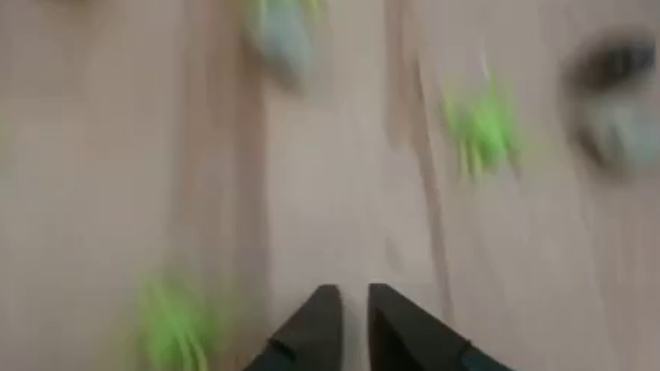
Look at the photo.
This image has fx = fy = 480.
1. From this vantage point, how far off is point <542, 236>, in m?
I'd say 0.141 m.
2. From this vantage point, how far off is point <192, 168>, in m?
I'd say 0.122 m.
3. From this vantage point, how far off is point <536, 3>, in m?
I'd say 0.172 m.
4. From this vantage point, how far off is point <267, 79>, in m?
I'd say 0.137 m.
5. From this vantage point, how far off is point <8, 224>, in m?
I'd say 0.107 m.
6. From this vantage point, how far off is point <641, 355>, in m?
I'd say 0.136 m.
